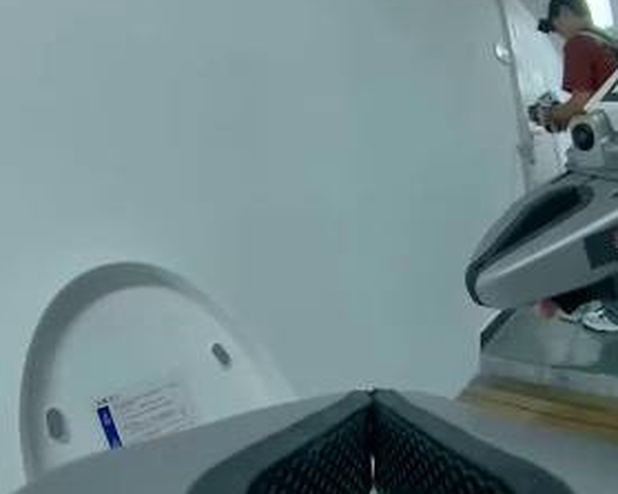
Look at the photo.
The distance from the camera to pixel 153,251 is 61 cm.
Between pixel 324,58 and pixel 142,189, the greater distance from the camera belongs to pixel 324,58.
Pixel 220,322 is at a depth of 58 cm.
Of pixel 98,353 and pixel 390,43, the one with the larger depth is pixel 390,43.
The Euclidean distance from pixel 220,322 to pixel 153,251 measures 18 cm.
